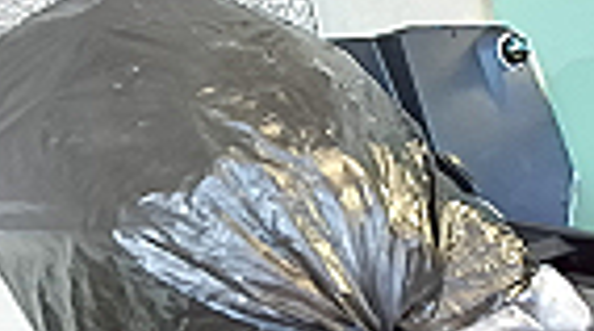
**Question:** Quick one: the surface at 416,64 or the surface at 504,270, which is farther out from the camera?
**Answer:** the surface at 416,64

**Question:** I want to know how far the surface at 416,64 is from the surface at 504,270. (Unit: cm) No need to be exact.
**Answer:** 45 centimeters

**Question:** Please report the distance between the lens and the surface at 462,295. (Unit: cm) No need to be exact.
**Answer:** 14 centimeters

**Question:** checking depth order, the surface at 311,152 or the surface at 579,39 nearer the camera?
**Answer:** the surface at 311,152

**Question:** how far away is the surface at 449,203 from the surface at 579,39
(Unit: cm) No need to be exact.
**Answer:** 98 centimeters

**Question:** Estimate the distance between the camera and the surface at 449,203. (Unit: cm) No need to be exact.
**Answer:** 15 centimeters

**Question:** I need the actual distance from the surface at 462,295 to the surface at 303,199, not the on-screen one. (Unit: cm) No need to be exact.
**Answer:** 7 centimeters

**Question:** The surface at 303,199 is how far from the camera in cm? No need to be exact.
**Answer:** 12 centimeters

